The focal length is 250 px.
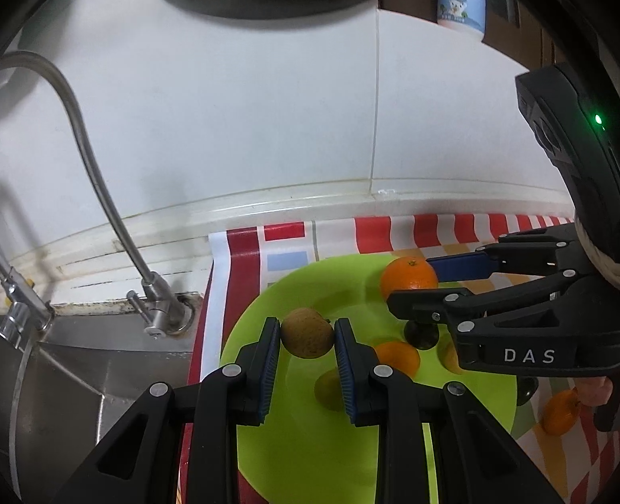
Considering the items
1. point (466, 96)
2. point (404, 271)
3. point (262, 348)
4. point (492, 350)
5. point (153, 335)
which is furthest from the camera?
point (466, 96)

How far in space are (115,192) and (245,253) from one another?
0.172 meters

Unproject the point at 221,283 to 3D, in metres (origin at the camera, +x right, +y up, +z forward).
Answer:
(-0.088, -0.031, 0.230)

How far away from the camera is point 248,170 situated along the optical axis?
0.744ft

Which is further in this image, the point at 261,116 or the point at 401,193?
the point at 401,193

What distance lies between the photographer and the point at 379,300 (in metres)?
0.197

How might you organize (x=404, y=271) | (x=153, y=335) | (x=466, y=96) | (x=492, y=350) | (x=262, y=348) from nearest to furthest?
(x=492, y=350), (x=262, y=348), (x=404, y=271), (x=153, y=335), (x=466, y=96)

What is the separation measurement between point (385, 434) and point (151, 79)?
0.275 meters

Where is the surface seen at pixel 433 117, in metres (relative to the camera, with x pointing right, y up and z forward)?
(0.130, 0.143, 0.208)

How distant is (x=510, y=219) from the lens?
28.4 centimetres

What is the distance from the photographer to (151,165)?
19.9 centimetres

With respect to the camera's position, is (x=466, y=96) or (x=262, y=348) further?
(x=466, y=96)

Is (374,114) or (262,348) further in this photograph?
(374,114)

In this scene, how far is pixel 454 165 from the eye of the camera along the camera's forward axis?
0.248 m

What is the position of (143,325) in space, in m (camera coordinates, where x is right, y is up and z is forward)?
(-0.177, -0.076, 0.209)

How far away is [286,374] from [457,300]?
0.120m

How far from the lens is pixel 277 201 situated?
24.8 centimetres

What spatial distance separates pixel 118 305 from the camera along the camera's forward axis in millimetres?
219

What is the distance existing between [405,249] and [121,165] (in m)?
0.322

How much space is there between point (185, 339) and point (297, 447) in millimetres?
144

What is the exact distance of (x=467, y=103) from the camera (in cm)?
19.4

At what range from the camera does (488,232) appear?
0.275 metres

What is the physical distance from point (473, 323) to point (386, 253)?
0.611ft
